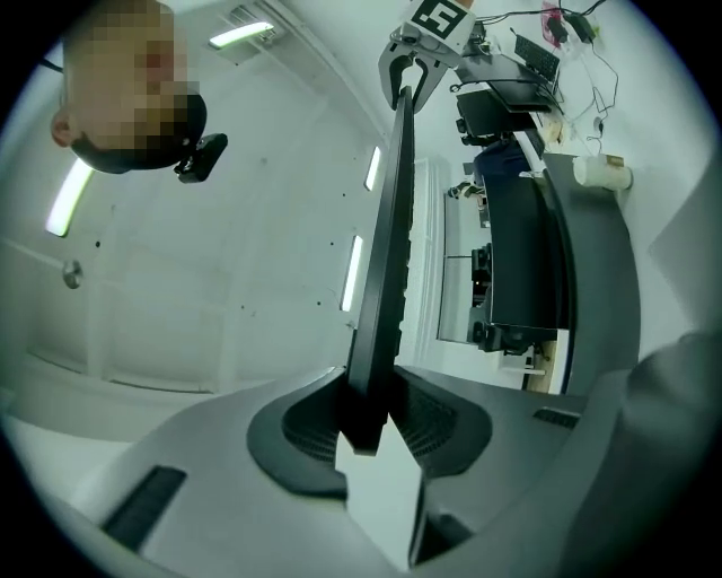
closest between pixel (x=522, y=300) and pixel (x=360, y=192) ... pixel (x=522, y=300)
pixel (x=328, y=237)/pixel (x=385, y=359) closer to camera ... pixel (x=385, y=359)
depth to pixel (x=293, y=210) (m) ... 2.36
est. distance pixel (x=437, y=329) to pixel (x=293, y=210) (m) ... 3.44
